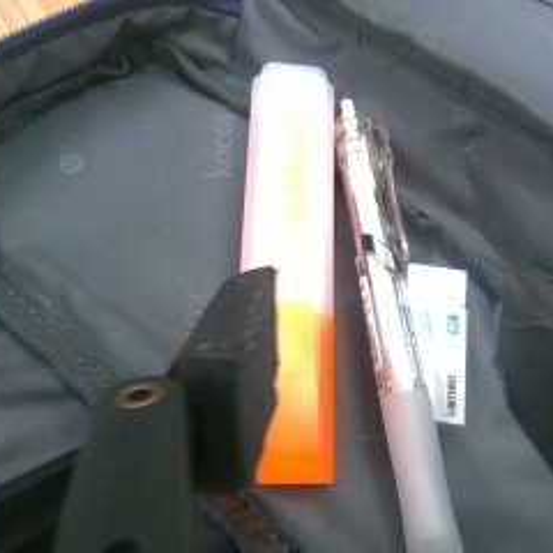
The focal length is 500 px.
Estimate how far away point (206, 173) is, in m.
0.16
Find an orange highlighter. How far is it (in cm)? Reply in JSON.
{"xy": [286, 243], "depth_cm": 13.1}
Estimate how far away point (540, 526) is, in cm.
12.0
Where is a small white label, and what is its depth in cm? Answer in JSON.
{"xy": [436, 282], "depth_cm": 13.8}
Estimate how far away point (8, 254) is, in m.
0.14
